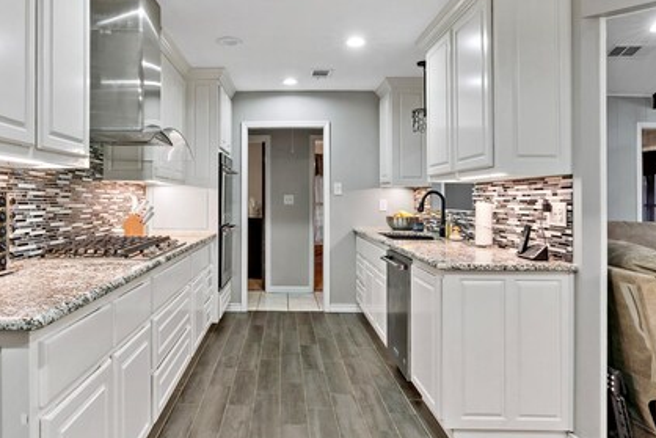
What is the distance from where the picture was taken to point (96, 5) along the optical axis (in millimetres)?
2533

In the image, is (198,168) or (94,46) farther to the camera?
(198,168)

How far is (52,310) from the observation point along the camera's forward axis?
4.07 feet

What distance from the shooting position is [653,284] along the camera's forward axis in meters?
2.42

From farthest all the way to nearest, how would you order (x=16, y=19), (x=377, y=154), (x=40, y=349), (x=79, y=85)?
(x=377, y=154), (x=79, y=85), (x=16, y=19), (x=40, y=349)

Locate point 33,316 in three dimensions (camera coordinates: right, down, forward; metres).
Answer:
(-0.76, 0.25, 1.17)

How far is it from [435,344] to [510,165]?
1.01m

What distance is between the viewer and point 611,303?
2.61 metres

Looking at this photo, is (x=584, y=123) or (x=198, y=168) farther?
(x=198, y=168)

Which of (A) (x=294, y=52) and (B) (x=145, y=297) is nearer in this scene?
(B) (x=145, y=297)

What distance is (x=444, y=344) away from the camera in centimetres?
257

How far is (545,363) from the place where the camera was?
256 centimetres

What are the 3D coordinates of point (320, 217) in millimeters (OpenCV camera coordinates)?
(-159, -32, 8612)

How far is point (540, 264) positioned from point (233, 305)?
3.52 m

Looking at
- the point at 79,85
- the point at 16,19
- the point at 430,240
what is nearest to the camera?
the point at 16,19

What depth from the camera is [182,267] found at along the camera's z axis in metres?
3.02

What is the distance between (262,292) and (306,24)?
13.3 ft

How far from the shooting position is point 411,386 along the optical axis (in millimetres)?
3297

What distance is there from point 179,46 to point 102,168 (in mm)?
1248

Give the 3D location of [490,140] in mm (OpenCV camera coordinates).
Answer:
(837, -414, 2644)

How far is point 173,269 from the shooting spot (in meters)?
2.73

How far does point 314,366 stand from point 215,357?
77 cm

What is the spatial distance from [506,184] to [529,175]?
852 mm
